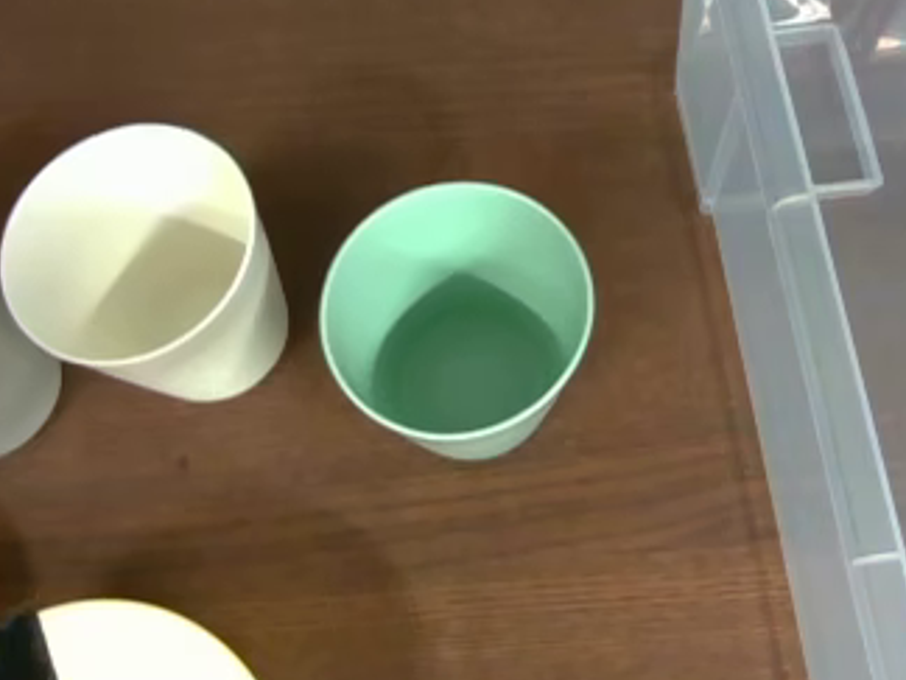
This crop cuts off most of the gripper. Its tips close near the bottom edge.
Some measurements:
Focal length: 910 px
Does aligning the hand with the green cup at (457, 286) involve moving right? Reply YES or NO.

NO

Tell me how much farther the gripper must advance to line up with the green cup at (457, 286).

22.6 cm.

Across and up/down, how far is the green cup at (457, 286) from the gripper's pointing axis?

Left by 1.5 cm and down by 5.5 cm.

